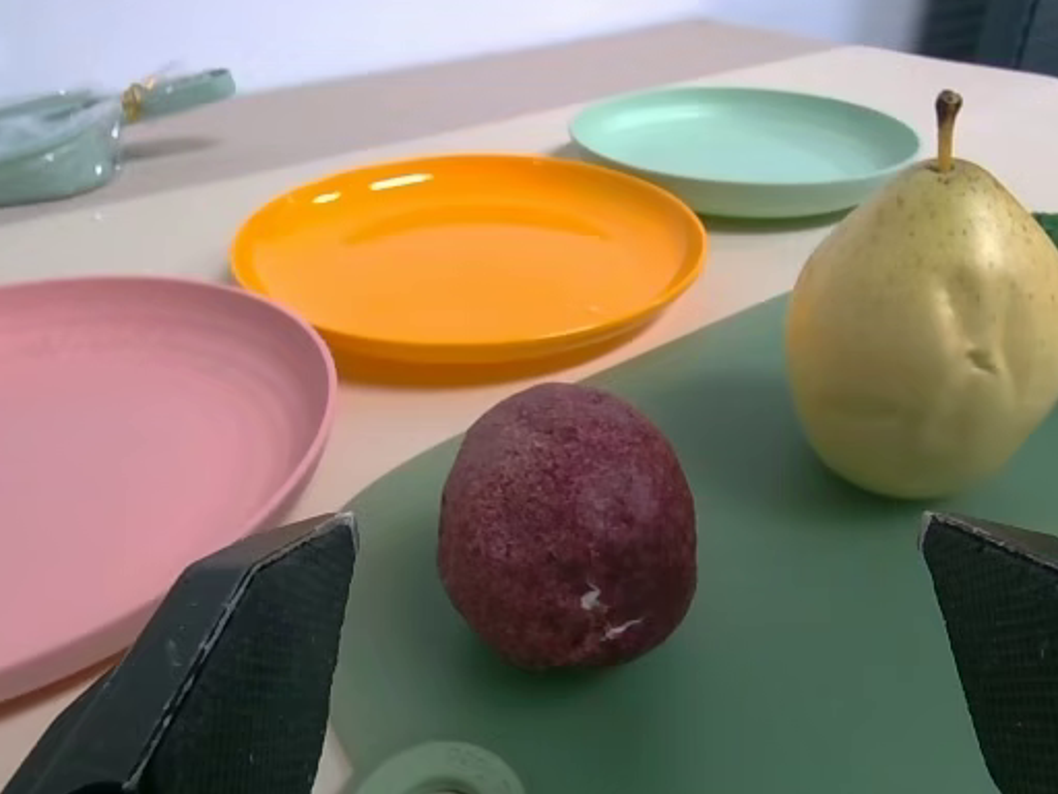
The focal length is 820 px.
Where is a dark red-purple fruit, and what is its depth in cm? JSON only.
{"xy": [569, 507], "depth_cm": 15.2}
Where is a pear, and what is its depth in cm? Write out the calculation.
Location: (935, 311)
Opposite edges: (827, 462), (1027, 212)
Size in the image = √((1027 − 827)² + (462 − 212)²) = 320 px
Actual size ≈ 7.4 cm
Depth = focal length × actual size / size in the image = 820 × 7.4 / 320 = 19.0 cm
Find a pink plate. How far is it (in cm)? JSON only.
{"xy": [108, 426], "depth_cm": 25.5}
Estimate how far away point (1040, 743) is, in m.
0.076
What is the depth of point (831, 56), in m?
0.754
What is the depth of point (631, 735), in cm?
16.8
